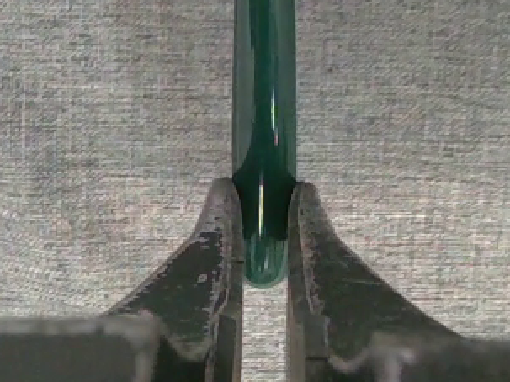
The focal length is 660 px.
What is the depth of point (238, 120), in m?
0.143
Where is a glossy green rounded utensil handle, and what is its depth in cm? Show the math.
Position in the image: (265, 56)
Opposite edges: (233, 112), (295, 112)
Apparent span = 295 − 233 = 62 px
Real span ≈ 1.3 cm
Distance = focal length × real span ÷ apparent span = 660 × 1.3 ÷ 62 = 13.8 cm
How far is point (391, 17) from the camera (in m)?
0.168
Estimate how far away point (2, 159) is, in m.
0.175
